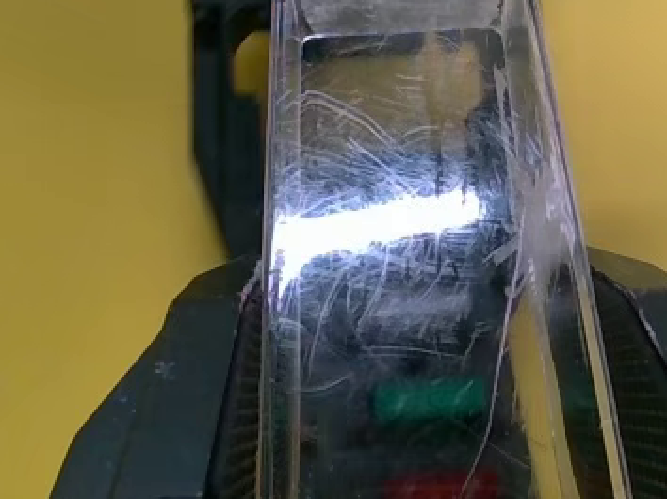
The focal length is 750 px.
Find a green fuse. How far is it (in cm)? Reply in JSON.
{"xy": [445, 398], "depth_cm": 8.5}
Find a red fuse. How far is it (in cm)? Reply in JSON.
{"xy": [428, 492], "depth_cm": 8.1}
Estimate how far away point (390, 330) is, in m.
0.088
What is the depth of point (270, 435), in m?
0.081
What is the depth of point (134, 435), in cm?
6.3
